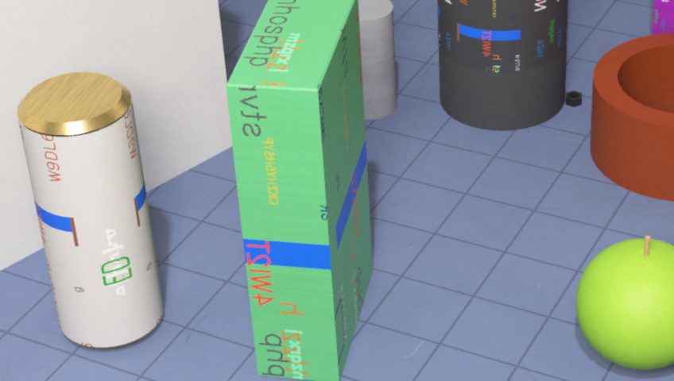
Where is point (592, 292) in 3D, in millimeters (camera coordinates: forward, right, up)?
(738, 118, -47)

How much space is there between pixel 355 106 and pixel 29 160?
0.506ft

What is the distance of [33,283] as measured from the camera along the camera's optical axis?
0.841 m

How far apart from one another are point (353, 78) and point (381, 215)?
0.147m

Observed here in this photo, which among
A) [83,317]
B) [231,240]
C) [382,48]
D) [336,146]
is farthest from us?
[382,48]

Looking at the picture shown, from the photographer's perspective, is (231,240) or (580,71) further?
(580,71)

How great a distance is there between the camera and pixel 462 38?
91.3 centimetres

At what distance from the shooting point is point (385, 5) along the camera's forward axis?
0.932m

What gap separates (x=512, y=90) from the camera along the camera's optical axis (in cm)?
92.2

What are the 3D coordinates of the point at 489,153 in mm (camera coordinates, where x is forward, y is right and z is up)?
(919, 88, 21)

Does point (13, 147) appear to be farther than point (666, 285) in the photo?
Yes

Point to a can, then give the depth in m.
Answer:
(92, 208), 0.740 m

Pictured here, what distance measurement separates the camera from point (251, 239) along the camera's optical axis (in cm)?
72.2

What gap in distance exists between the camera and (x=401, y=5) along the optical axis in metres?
1.073

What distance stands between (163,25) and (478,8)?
177 millimetres

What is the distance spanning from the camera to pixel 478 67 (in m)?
0.917

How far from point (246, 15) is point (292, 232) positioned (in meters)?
0.385

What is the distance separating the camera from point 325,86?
68.4cm
